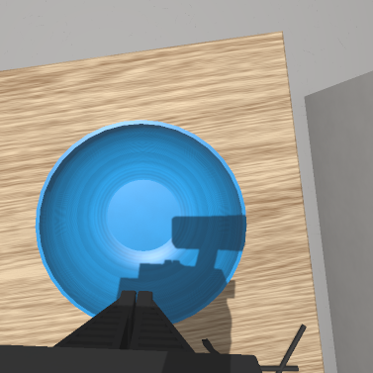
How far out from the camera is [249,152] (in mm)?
363

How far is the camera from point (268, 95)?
1.180 feet

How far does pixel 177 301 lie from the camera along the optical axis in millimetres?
332

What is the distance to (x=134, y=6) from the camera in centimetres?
111.6

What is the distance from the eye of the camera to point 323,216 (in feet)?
3.915

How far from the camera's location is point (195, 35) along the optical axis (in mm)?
1141

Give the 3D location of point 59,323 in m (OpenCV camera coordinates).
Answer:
(-0.124, 0.133, 0.360)

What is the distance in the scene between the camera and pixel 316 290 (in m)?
1.246

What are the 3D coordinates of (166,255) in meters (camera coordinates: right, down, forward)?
(-0.019, 0.065, 0.358)

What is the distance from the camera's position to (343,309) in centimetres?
115.3

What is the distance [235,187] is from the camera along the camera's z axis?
309 millimetres
